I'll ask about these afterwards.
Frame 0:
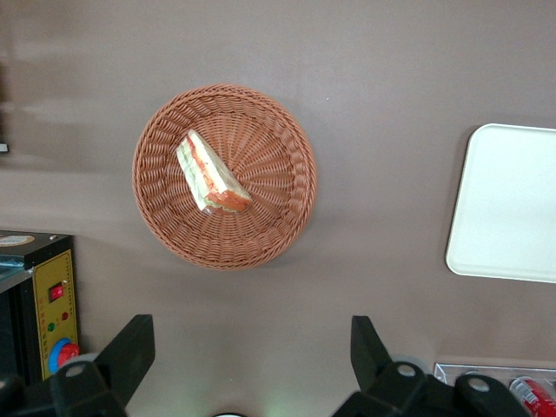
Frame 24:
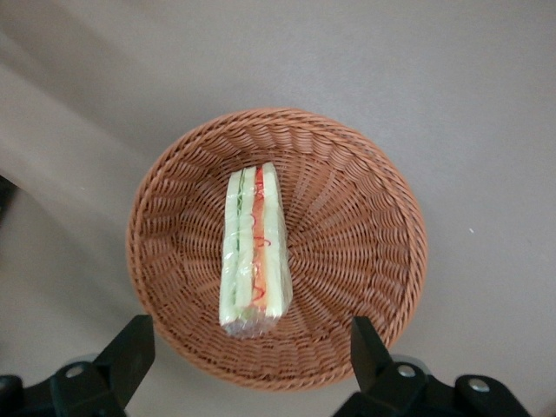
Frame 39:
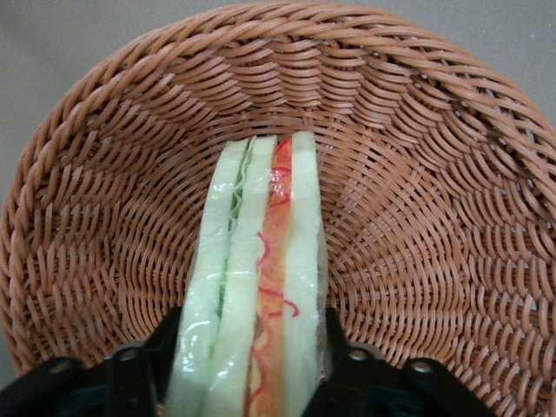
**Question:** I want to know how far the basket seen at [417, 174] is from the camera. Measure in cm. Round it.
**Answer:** 18 centimetres

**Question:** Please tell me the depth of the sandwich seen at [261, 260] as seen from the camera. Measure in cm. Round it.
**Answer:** 13 centimetres

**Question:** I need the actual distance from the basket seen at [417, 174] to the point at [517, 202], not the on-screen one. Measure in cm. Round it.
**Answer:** 5 centimetres

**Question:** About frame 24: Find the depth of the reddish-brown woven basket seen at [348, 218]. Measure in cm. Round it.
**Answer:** 35 centimetres

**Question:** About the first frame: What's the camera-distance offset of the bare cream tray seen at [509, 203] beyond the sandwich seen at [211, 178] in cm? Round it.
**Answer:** 11 centimetres

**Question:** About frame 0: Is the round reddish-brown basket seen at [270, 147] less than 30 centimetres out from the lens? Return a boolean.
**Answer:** false

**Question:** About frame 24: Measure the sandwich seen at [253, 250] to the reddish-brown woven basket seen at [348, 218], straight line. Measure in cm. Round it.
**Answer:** 12 centimetres

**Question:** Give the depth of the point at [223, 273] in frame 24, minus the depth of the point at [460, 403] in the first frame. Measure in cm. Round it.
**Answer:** 18 centimetres

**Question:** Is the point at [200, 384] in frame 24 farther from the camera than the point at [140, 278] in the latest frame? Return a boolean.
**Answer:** true

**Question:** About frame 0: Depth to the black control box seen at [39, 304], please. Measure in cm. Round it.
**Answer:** 53 centimetres

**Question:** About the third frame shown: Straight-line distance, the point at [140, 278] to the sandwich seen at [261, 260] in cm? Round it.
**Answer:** 12 centimetres

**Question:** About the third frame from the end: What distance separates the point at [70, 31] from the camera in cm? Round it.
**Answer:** 54 centimetres

